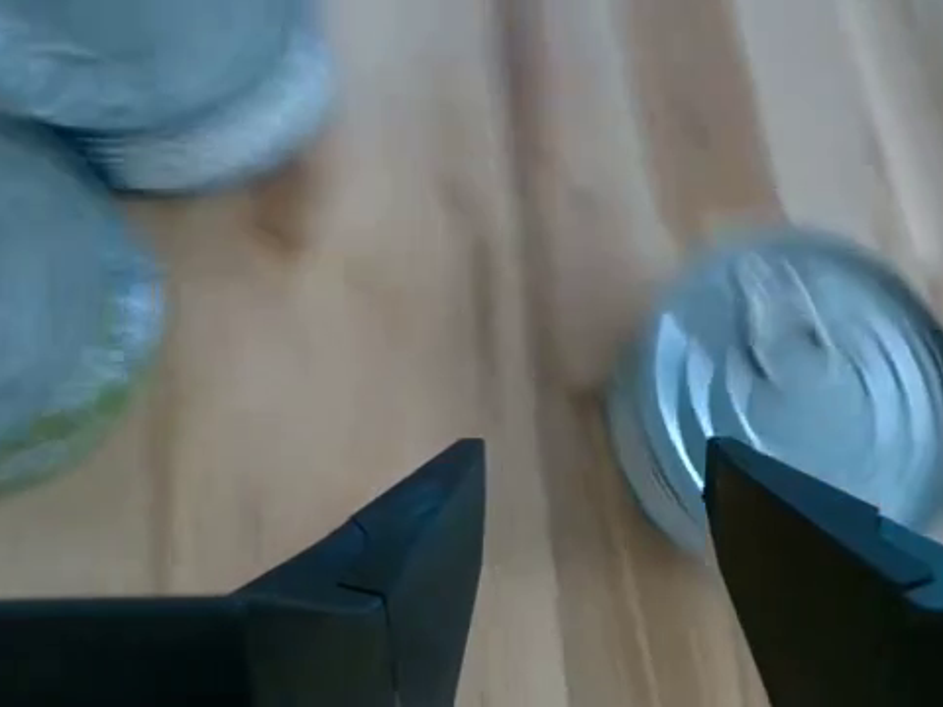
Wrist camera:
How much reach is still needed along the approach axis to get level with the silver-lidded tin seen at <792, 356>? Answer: 4.8 cm
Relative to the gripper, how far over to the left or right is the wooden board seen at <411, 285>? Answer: 4.7 cm left
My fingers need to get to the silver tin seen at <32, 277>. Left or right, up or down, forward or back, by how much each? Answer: 11.7 cm left / 2.4 cm up / 3.3 cm forward
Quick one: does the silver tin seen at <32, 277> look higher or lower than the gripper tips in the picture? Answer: higher
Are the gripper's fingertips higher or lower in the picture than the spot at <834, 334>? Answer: lower
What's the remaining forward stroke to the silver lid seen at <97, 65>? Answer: 6.5 cm
